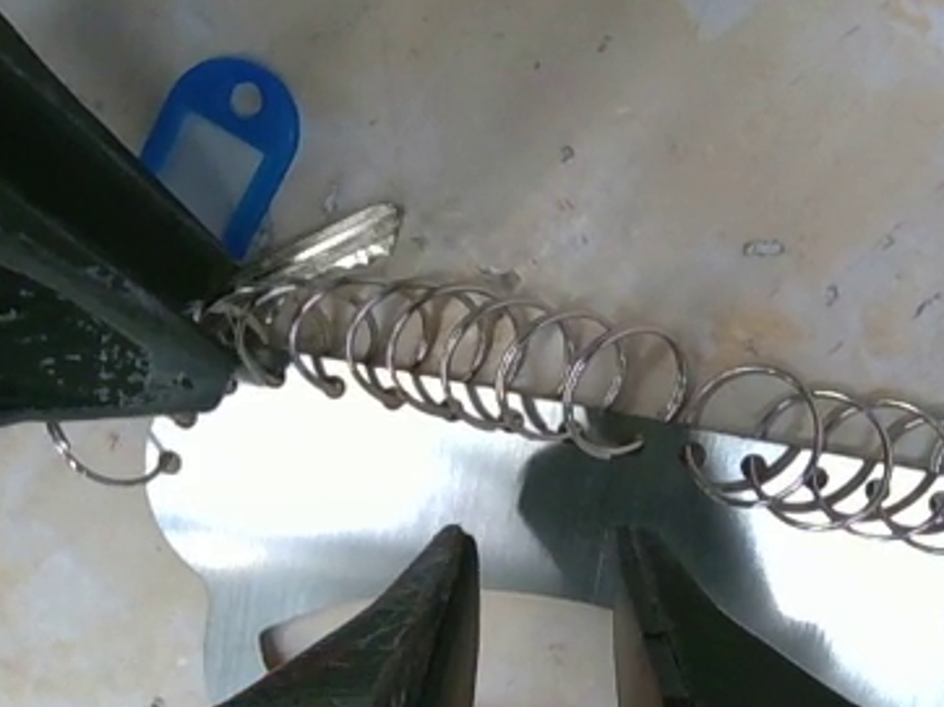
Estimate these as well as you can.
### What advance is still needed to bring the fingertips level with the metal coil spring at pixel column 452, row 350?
4 centimetres

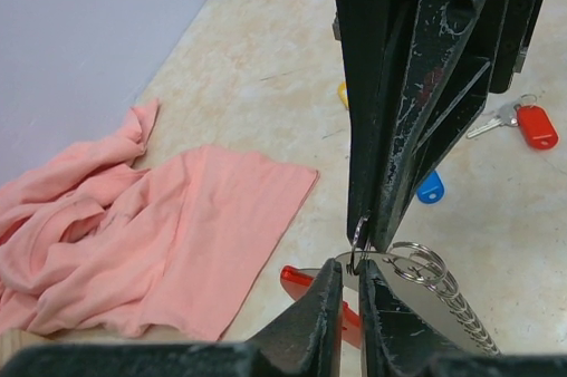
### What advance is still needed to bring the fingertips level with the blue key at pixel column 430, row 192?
16 centimetres

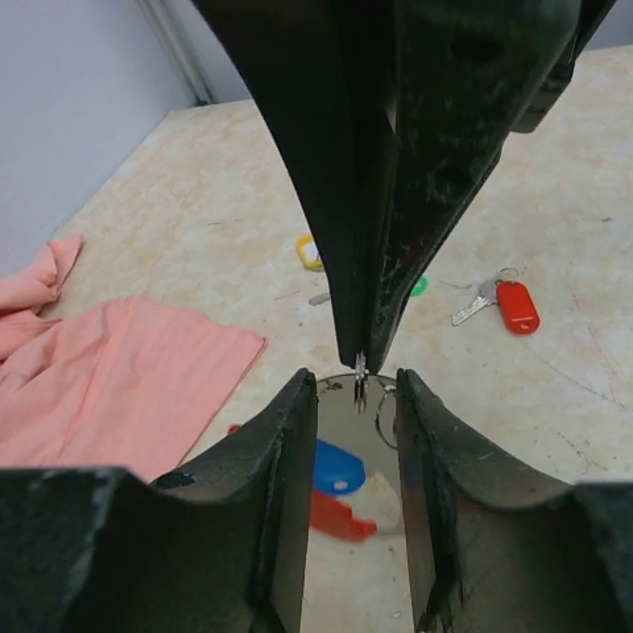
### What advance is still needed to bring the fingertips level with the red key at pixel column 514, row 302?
16 centimetres

